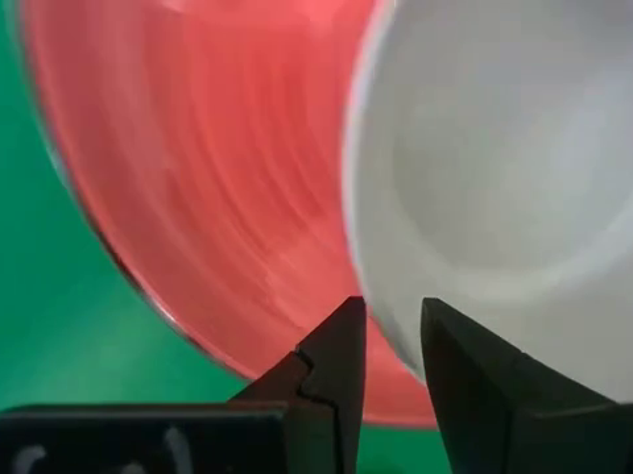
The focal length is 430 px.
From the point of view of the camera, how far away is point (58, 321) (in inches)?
6.32

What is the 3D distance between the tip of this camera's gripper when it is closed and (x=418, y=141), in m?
0.06

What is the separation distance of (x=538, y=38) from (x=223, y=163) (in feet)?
0.36

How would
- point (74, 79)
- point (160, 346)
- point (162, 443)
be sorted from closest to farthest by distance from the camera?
point (162, 443), point (74, 79), point (160, 346)

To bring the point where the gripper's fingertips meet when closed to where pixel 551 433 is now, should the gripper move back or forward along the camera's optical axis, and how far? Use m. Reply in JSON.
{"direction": "back", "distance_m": 0.063}

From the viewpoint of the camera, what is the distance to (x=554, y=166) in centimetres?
14.4

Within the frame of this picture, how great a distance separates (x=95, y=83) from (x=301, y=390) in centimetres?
10.1

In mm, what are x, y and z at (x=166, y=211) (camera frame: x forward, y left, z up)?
(136, 46, 8)

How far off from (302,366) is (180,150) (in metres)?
0.09

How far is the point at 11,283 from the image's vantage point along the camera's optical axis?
154mm

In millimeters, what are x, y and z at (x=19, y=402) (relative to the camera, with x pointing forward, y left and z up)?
(170, 111, -62)

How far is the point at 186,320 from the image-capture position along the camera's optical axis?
14.1 cm

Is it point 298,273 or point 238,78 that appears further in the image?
point 298,273

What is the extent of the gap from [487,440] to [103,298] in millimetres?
141

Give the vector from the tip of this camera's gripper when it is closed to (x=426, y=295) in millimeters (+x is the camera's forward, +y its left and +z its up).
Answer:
(32, -17, 0)

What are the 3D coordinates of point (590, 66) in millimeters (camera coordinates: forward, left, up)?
(135, -92, 58)

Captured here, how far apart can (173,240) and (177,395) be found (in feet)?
0.25

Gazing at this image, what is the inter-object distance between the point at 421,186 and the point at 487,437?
93 mm

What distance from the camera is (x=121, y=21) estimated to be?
0.382 feet

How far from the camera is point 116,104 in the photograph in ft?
0.40

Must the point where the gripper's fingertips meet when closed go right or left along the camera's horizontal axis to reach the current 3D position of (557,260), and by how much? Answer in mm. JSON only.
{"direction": "right", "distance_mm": 69}

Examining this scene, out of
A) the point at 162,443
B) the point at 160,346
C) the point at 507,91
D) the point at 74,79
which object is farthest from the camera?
the point at 160,346

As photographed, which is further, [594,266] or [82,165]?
[594,266]

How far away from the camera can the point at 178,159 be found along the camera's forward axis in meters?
0.13

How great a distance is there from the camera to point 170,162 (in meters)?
0.13

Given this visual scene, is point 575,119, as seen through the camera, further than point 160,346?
No

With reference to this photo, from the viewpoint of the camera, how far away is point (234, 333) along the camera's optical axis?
0.15 m
